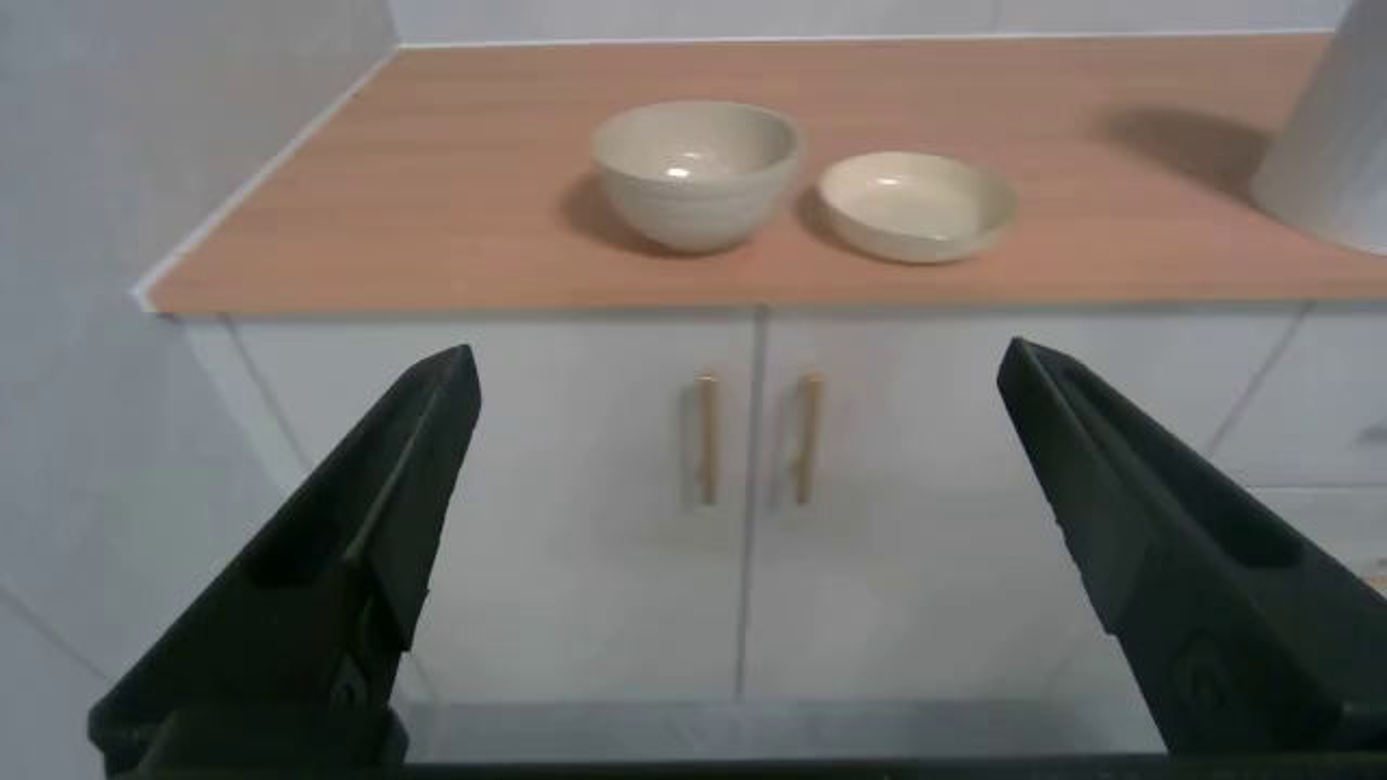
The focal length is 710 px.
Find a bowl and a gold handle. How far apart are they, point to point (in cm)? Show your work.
Bowl: pixel (696, 159), depth ≈ 52.7 cm
Gold handle: pixel (811, 378), depth ≈ 53.1 cm
Offset in the image plane ≈ 18.6 cm
Depth offset = 53.1 − 52.7 = 0.4 cm
Distance = √(offset in the image plane² + depth offset²) = √(18.6² + 0.4²) = 18.6 cm
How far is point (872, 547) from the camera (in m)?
0.686
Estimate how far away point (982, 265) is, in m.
0.477
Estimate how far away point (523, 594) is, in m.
0.755
